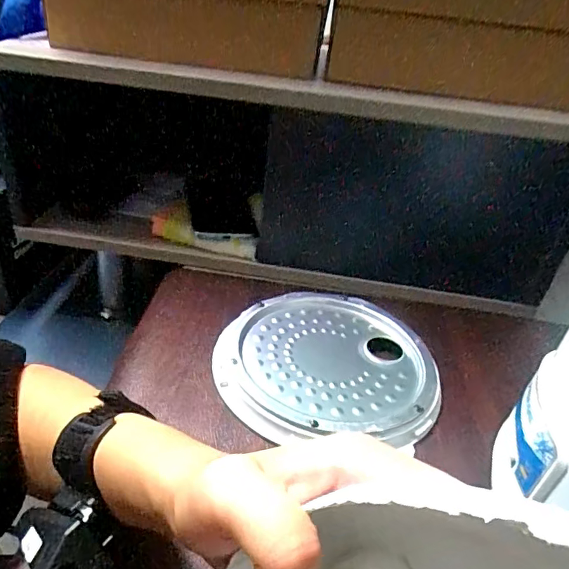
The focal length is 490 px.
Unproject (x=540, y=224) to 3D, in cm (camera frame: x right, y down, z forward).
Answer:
(26.2, -6.0, 53.3)

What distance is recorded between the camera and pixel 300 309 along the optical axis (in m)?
0.497

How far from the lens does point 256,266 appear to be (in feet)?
1.878

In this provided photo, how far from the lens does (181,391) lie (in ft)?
1.352

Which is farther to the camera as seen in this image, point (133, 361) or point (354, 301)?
point (354, 301)

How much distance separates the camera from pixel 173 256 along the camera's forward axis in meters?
0.572

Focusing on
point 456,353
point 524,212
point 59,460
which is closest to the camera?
point 59,460

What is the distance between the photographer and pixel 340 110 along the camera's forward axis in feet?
1.588

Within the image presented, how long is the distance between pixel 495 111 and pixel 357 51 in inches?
6.12

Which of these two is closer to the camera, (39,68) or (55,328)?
(39,68)

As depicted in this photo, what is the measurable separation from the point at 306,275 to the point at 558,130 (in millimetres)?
279

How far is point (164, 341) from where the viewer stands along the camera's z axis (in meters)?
0.459

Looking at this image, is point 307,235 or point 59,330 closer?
point 307,235

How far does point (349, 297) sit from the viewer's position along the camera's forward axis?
1.678 feet

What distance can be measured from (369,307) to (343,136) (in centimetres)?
17.3

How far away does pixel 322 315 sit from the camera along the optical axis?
498mm

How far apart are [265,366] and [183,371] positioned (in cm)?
7.2

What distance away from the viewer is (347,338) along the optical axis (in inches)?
18.59

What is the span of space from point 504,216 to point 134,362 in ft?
1.319

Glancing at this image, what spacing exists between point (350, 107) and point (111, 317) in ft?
1.282

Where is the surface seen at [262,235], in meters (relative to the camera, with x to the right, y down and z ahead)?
(-0.025, -0.053, 0.556)

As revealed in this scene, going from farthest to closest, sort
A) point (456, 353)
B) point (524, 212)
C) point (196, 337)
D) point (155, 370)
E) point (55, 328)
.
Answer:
point (55, 328)
point (456, 353)
point (524, 212)
point (196, 337)
point (155, 370)

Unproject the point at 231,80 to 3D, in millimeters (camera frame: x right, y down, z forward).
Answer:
(-50, -190, 476)
